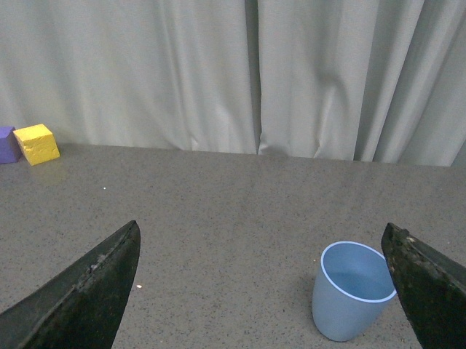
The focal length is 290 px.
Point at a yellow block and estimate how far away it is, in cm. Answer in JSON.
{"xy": [36, 139], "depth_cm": 59.6}
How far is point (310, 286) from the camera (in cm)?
39.0
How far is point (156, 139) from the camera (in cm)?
69.2
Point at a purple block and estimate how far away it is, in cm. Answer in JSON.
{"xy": [10, 152], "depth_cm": 60.5}
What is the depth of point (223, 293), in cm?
37.5
